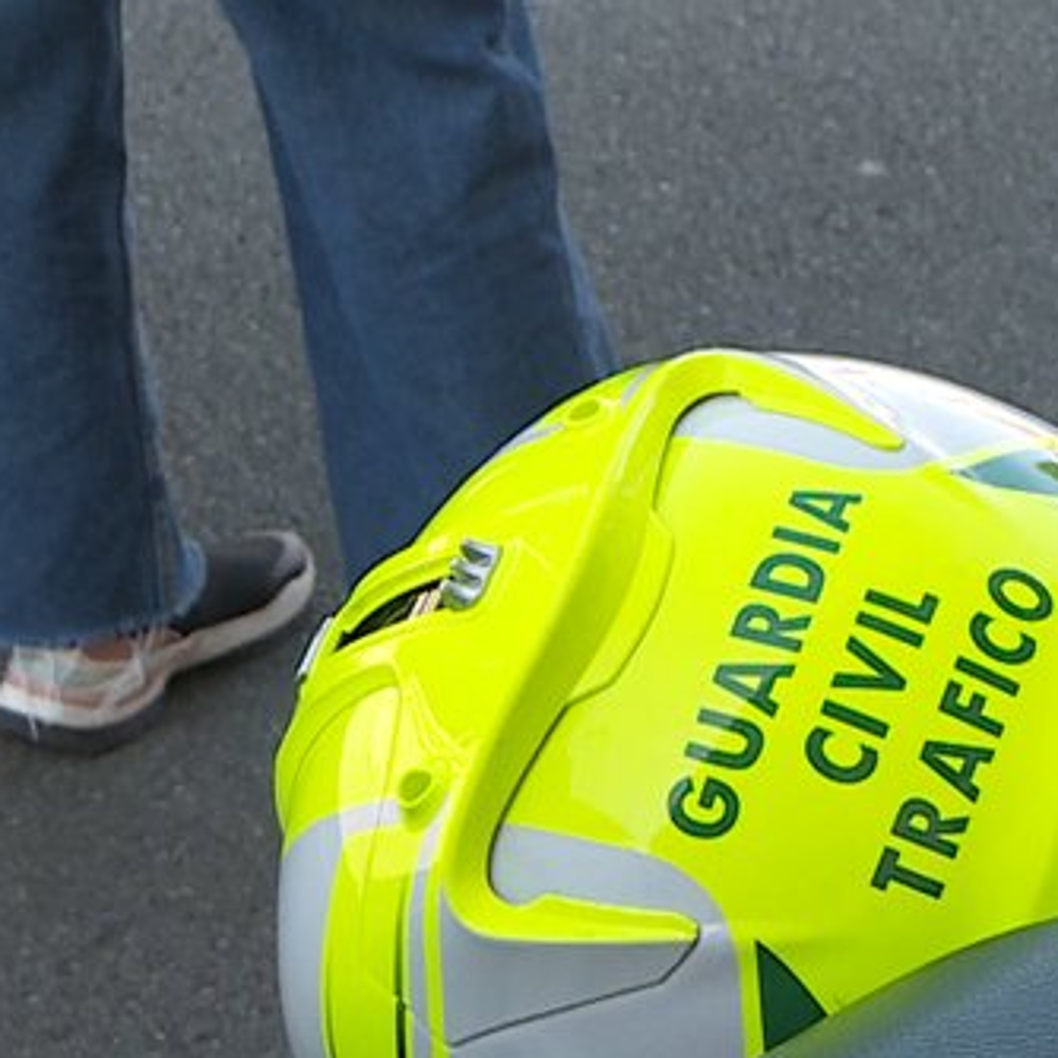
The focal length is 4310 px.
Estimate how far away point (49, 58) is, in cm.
198.1
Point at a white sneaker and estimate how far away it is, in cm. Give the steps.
Pixel: (153, 657)
Edge pixels: (4, 736), (312, 559)
Apparent span = √((312 − 4)² + (736 − 559)²) = 355 px
Real span ≈ 18.7 cm
Depth = focal length × real span ÷ apparent span = 4310 × 18.7 ÷ 355 = 227.0 cm
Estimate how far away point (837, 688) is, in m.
1.429
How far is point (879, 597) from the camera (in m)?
1.444
